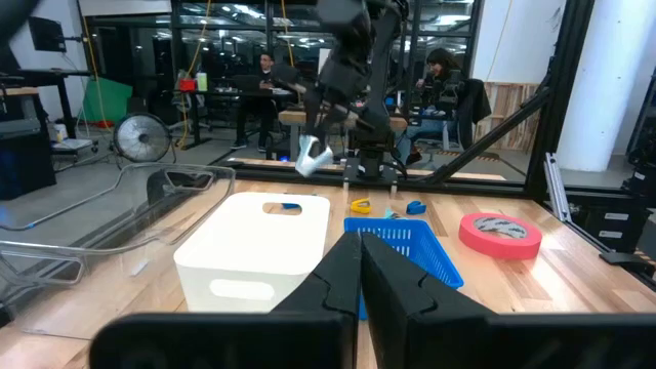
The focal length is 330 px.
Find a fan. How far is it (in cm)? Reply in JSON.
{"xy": [141, 136], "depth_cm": 336.5}
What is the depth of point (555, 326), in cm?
3.5
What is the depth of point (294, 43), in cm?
392.9
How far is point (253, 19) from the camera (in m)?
3.99
